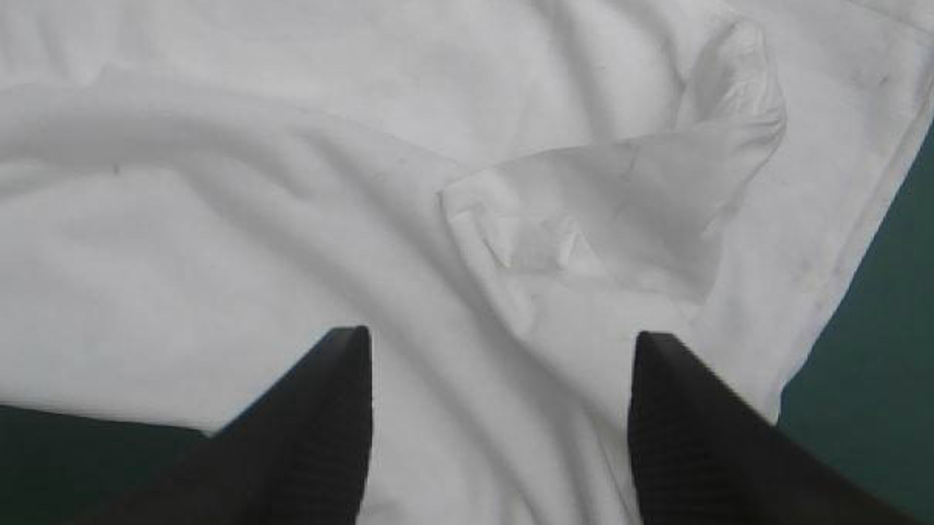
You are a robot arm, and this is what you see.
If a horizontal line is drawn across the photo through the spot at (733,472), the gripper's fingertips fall above it.
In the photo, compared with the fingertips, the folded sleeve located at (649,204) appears higher.
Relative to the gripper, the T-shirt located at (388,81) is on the left.
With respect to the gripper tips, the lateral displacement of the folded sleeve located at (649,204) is 2 in right.
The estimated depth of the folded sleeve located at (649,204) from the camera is 12 in.
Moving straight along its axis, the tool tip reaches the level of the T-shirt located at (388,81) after 8 in.
